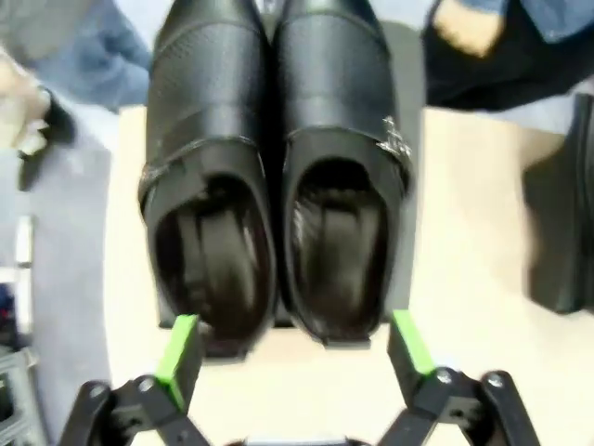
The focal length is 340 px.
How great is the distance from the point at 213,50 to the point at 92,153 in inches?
50.36

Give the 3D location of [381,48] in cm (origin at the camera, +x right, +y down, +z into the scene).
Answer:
(5.8, -12.1, 20.1)

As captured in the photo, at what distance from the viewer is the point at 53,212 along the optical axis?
3.747ft

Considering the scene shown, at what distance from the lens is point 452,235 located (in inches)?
13.82

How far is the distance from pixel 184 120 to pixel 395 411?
1.155 ft

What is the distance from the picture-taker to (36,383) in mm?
1053

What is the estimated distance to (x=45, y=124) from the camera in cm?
111.7

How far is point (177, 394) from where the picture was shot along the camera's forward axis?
10.2 cm

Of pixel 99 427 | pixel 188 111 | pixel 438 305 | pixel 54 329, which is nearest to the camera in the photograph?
pixel 99 427

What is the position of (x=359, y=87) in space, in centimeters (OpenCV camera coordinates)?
(3.6, -8.1, 18.1)

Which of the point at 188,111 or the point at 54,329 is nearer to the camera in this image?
the point at 188,111

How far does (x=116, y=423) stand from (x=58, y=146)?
4.956 feet

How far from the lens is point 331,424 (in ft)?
1.053

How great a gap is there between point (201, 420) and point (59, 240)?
1205mm

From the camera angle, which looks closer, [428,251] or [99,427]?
[99,427]

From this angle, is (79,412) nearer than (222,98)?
Yes

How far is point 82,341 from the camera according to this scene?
1107 mm

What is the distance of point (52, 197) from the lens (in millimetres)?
1145

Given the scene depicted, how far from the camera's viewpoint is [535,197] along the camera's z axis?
0.340 meters

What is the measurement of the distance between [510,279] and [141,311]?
42.5 centimetres

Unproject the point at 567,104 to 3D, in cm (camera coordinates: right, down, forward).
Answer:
(153.9, -70.1, 136.8)

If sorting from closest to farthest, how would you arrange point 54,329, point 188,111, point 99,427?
point 99,427 < point 188,111 < point 54,329

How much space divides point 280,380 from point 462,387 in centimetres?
26.8
